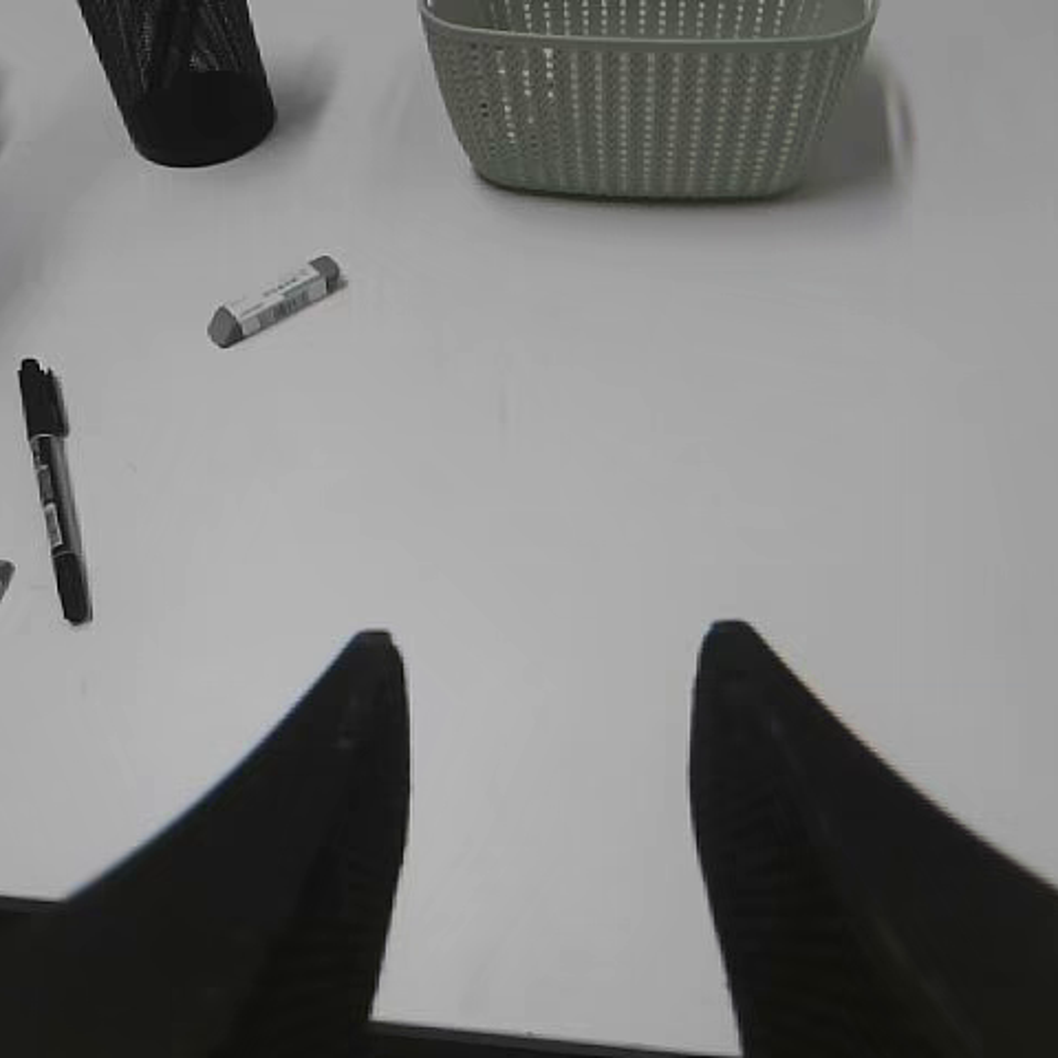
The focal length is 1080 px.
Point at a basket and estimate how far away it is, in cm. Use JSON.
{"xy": [576, 98], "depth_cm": 49.3}
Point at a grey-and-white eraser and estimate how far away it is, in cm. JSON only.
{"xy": [307, 285], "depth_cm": 49.2}
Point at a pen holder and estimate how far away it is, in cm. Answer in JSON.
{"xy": [179, 60], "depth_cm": 53.3}
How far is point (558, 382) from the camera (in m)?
0.461
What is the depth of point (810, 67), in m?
0.474
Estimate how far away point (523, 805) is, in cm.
34.4
